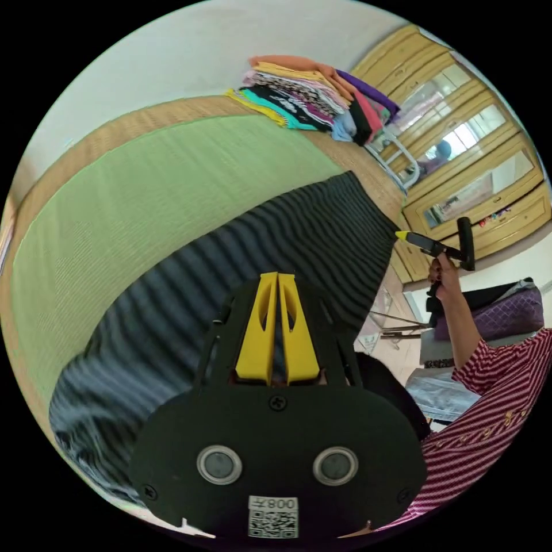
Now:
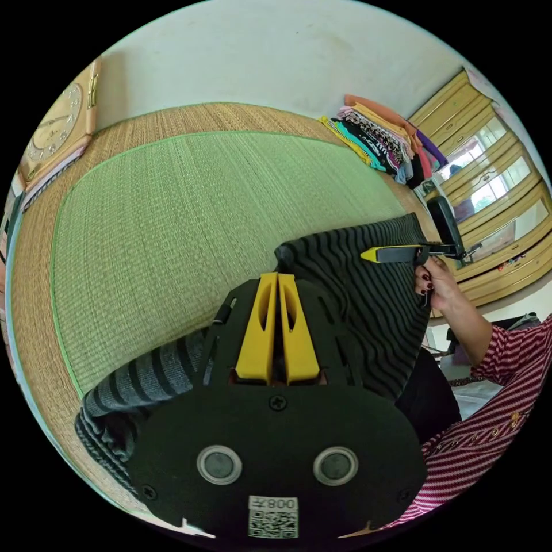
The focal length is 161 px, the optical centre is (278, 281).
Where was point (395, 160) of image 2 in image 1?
[323, 113]
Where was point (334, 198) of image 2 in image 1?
[183, 190]
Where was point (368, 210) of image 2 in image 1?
[253, 183]
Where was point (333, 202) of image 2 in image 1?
[179, 196]
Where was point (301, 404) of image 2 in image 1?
on the gripper
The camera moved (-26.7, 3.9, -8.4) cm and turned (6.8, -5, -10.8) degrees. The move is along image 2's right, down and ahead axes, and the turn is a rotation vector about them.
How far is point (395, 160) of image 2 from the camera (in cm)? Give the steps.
Same point in image 1: (323, 113)
Lens distortion: too large to triangulate
Depth ~ 56.7 cm
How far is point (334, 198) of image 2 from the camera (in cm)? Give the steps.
Same point in image 1: (183, 190)
Lens distortion: too large to triangulate
Depth ~ 36.5 cm
